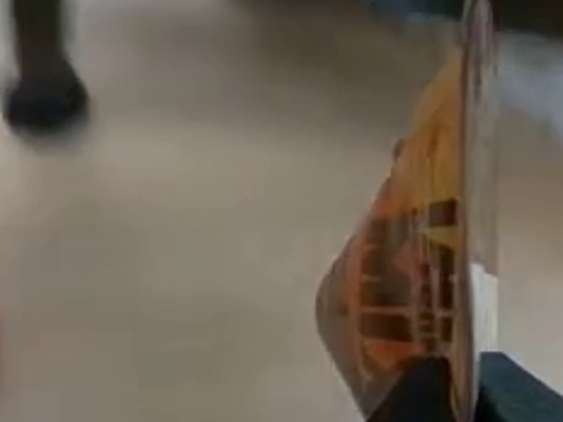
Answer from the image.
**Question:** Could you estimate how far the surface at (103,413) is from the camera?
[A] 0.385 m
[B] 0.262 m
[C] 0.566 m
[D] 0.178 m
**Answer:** B

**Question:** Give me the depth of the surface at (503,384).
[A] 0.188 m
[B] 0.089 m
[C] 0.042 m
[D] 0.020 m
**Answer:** B

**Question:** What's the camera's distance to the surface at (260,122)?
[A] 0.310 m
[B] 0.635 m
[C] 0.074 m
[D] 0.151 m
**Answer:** A

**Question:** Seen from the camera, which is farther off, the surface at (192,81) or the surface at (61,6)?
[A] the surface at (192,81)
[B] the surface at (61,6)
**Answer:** A

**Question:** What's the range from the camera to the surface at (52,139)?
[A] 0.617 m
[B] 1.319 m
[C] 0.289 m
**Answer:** C

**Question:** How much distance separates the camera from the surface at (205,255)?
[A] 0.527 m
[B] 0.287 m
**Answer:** B

